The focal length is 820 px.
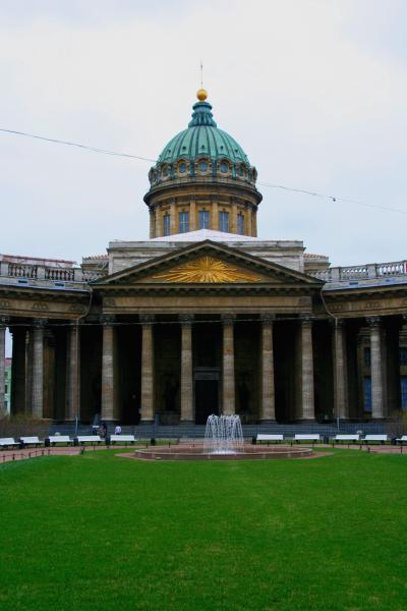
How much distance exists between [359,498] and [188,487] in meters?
5.14

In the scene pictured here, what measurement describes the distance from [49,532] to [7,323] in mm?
48522

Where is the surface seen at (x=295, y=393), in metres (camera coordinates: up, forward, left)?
(-7.12, 66.62, -7.45)

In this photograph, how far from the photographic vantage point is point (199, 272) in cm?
6344

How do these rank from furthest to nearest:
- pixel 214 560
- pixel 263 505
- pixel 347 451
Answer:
pixel 347 451 → pixel 263 505 → pixel 214 560

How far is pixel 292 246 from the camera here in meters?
67.1

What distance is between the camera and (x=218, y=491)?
22.4 meters

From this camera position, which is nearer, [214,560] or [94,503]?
[214,560]

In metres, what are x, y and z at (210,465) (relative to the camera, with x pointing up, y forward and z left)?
(-6.04, 31.02, -0.25)

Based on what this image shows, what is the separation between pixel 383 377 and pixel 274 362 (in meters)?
11.0

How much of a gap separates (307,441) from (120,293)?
19531 millimetres

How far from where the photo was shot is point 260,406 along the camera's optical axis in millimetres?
64875

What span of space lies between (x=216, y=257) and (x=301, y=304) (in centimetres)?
759

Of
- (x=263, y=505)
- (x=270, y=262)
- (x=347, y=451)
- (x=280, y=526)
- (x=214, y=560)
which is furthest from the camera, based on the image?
(x=270, y=262)

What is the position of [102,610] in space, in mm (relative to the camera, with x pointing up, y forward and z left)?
(-4018, 10852, 1335)

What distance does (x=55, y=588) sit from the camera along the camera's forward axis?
11.9 meters

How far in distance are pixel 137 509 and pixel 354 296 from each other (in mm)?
47522

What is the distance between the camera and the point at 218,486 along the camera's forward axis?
77.6 ft

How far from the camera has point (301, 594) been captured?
11508 millimetres

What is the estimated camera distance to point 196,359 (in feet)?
227

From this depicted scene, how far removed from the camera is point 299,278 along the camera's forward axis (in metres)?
62.8

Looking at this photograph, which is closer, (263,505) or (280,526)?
(280,526)
